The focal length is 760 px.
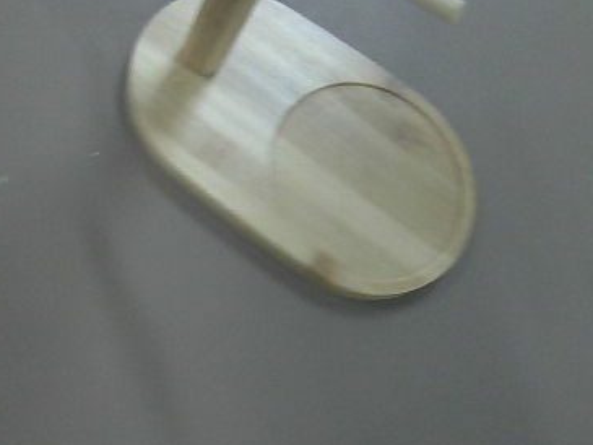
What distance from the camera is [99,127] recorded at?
38.2 cm

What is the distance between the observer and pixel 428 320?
426mm

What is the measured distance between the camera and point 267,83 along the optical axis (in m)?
0.422

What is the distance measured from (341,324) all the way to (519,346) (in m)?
0.113

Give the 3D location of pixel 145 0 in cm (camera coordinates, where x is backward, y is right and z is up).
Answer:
(-41.9, -8.3, 12.2)

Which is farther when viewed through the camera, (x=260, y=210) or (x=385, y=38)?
(x=385, y=38)

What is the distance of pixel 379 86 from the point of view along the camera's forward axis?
453 millimetres

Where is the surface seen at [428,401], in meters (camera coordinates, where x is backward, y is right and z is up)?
(-0.408, 0.071, -0.097)

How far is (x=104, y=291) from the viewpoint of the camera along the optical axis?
13.89 inches

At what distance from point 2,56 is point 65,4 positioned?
47 mm

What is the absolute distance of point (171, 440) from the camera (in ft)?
1.117

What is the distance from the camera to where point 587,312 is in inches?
18.60

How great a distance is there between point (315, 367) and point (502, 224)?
159 mm

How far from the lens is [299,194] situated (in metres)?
0.407

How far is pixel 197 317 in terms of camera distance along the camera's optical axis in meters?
0.369

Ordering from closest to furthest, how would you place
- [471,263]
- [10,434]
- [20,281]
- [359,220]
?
[10,434] < [20,281] < [359,220] < [471,263]

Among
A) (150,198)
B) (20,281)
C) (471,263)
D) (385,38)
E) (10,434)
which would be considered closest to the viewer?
(10,434)

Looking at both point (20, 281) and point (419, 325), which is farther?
point (419, 325)

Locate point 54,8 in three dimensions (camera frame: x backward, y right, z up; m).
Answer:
(-0.393, -0.126, 0.112)

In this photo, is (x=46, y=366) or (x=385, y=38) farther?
(x=385, y=38)

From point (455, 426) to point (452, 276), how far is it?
8.5cm

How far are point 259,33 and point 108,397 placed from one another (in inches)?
8.60

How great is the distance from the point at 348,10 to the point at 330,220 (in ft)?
0.484
